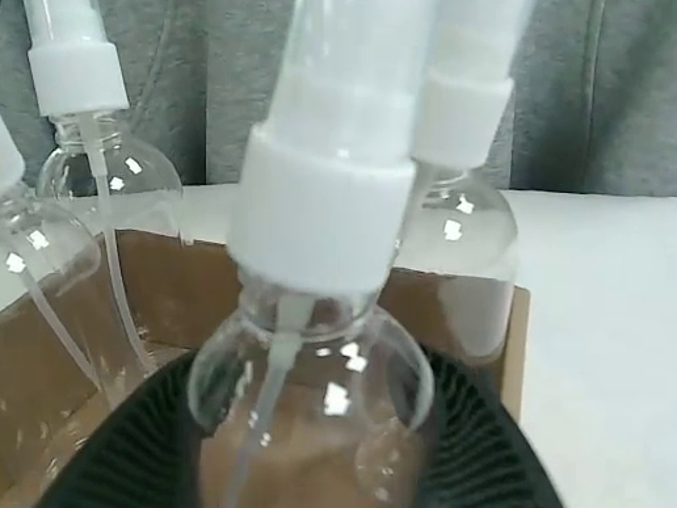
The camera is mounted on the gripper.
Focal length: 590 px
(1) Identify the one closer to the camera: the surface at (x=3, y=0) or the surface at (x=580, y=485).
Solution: The surface at (x=580, y=485) is in front.
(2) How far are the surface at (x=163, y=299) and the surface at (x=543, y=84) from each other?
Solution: Straight line: 225 millimeters.
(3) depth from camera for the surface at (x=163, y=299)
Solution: The surface at (x=163, y=299) sits about 235 millimeters away.
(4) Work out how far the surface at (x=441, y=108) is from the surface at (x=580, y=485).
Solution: Around 126 millimeters, point to point.
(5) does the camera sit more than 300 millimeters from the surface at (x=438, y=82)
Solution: no
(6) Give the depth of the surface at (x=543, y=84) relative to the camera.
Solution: The depth is 320 millimeters.
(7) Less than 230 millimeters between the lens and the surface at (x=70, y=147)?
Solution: yes
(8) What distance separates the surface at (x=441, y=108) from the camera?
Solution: Its depth is about 124 millimeters.
